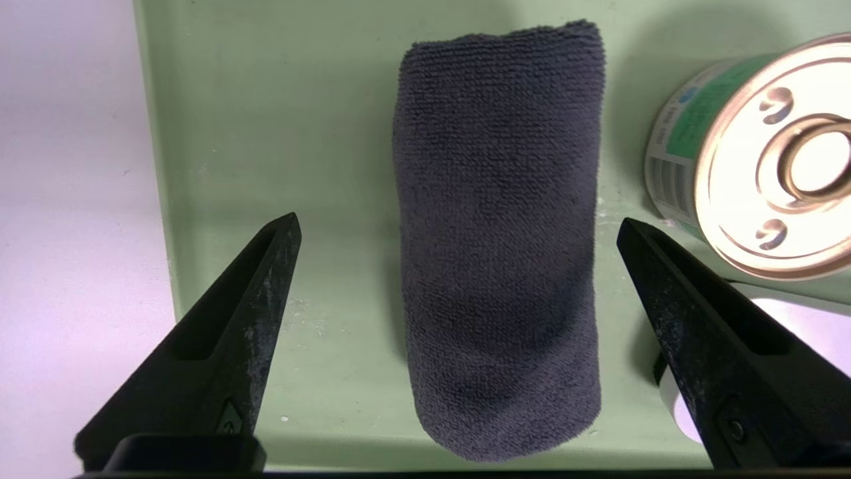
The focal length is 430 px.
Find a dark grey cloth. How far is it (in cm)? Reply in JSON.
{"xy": [497, 122], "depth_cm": 10.1}
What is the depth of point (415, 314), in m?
0.130
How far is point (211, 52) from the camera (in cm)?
14.0
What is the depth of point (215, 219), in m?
0.157
